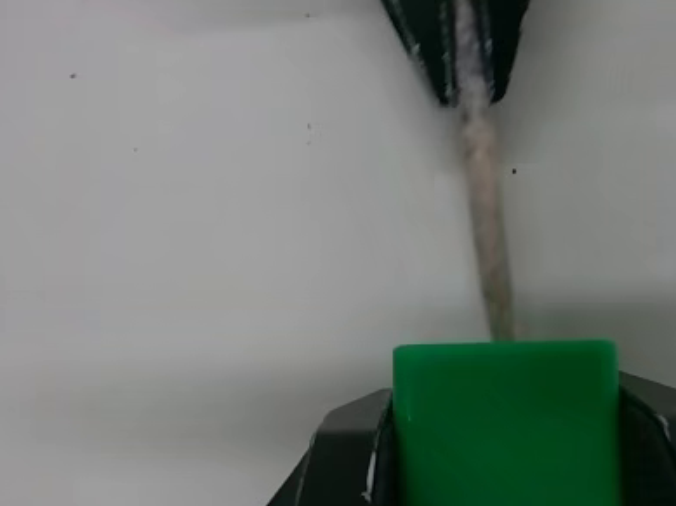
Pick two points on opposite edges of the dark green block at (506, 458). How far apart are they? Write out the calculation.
True size ~ 2.6 cm
Edge pixels: (400, 461), (617, 455)
Size in the image = sqrt((617 - 400)**2 + (461 - 455)**2) = 217 px
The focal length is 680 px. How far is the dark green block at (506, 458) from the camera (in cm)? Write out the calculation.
Distance = focal length * true size / size in the image = 680 * 2.6 / 217 = 8.1 cm
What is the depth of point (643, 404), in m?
0.079
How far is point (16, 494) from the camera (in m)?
0.108
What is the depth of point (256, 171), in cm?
11.0
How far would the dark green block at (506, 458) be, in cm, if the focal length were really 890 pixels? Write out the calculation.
Distance = focal length * true size / size in the image = 890 * 2.6 / 217 = 10.7 cm
